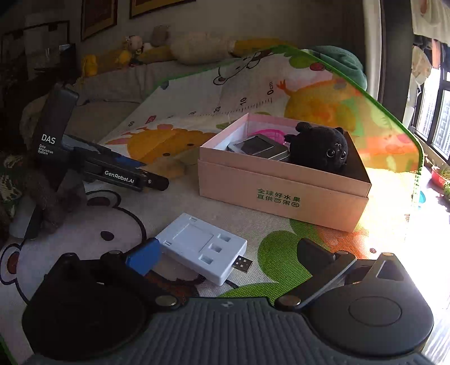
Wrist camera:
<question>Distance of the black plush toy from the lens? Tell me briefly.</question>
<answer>Close to 9.2 inches.</answer>
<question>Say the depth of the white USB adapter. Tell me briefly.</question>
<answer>It's roughly 7.2 inches from the lens.</answer>
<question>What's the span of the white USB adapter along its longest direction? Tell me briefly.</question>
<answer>I'd say 3.4 inches.</answer>
